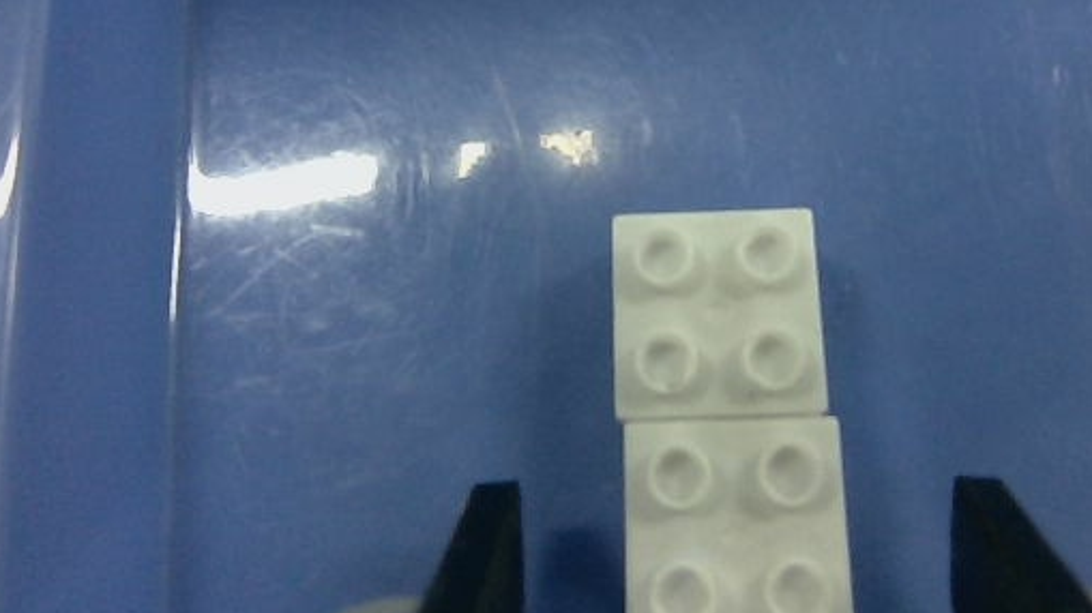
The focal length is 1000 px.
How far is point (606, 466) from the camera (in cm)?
16.8
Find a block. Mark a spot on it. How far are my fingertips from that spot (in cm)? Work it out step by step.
Where the fingertips would meet: pixel (734, 526), depth: about 16.0 cm
Block: pixel (734, 536), depth: about 14.9 cm
Forward = object depth - fingertip depth = 14.9 - 16.0 = -1.1 cm
Right of the fingertips: about -0.1 cm
Down from the fingertips: about -0.2 cm
Total distance = sqrt(forward^2 + right^2 + down^2) = sqrt((-1.1)^2 + (-0.1)^2 + (-0.2)^2) = 1.1 cm
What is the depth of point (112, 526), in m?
0.156
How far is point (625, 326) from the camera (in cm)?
15.8
